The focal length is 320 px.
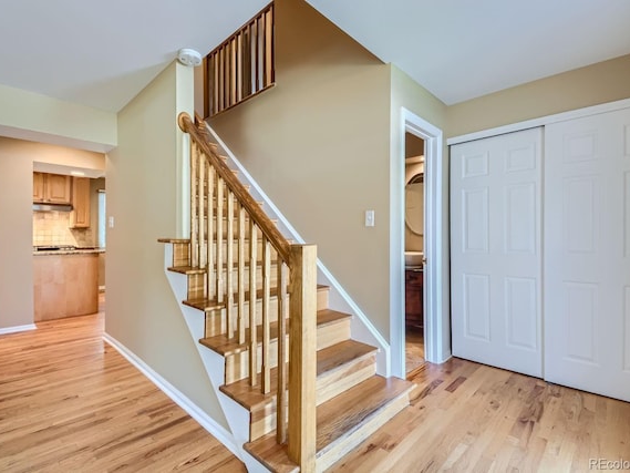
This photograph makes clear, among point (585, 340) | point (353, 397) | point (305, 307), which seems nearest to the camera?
point (305, 307)

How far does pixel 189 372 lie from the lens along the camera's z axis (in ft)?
6.55

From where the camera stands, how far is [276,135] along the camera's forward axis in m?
2.98

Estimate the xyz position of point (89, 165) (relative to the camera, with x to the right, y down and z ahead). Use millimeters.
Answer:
(-2909, -912, 4070)

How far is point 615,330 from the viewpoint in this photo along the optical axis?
2.21 meters

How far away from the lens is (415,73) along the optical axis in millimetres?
2371

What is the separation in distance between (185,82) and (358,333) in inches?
85.3

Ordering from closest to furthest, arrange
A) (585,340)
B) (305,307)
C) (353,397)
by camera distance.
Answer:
(305,307)
(353,397)
(585,340)

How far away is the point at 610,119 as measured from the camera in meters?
2.22

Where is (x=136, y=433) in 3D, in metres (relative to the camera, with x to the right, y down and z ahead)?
(-1.00, 1.11, 1.79)

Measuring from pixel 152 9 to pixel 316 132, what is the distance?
1342 mm

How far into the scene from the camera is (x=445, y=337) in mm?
2882

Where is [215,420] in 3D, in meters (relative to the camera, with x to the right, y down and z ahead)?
(-0.56, 1.03, 1.80)

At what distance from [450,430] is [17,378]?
312cm

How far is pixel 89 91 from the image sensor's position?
8.45 feet

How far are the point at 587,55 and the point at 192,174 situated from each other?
2.73 m

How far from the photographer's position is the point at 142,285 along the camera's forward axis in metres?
2.57

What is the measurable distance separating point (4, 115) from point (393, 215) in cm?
308

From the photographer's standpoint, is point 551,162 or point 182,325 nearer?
point 182,325

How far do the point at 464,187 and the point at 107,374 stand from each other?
3330 mm

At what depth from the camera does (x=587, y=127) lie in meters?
2.31

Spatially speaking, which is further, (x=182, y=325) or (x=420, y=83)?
(x=420, y=83)

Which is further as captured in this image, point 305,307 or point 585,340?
point 585,340
